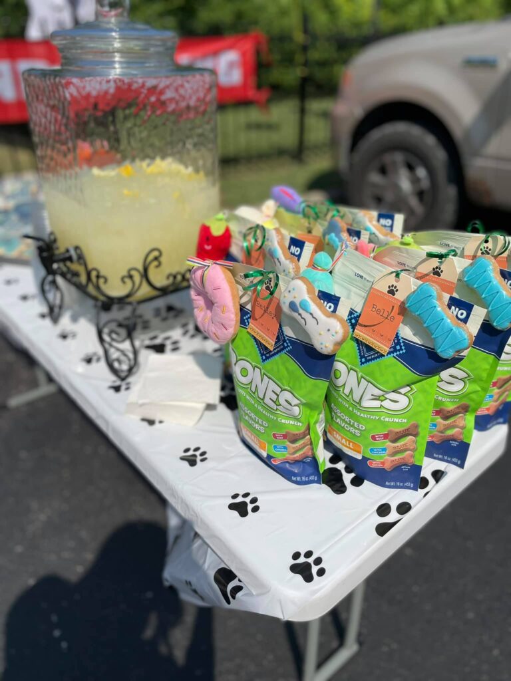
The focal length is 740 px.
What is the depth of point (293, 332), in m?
0.756
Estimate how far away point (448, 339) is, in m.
0.706
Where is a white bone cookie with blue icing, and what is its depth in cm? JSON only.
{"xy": [314, 316], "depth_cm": 71.6}
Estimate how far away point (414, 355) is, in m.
0.744
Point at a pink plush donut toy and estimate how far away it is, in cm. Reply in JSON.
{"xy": [215, 302], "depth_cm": 80.4}
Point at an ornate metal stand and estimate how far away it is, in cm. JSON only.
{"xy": [104, 302], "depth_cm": 103.2}
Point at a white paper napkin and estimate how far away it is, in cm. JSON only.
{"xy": [175, 388], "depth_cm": 97.1}
